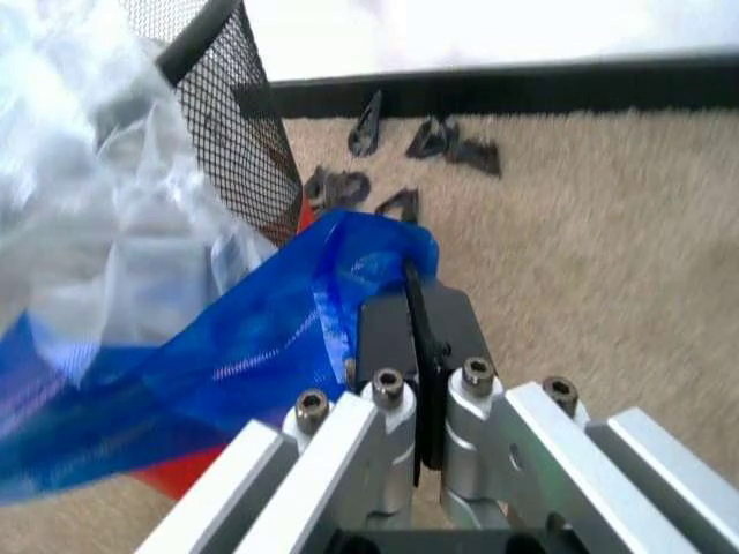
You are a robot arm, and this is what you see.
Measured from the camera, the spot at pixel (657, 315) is 30.8 centimeters away.
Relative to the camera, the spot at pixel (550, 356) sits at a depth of 31.7 centimeters.
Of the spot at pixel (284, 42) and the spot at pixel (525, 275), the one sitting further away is the spot at pixel (284, 42).
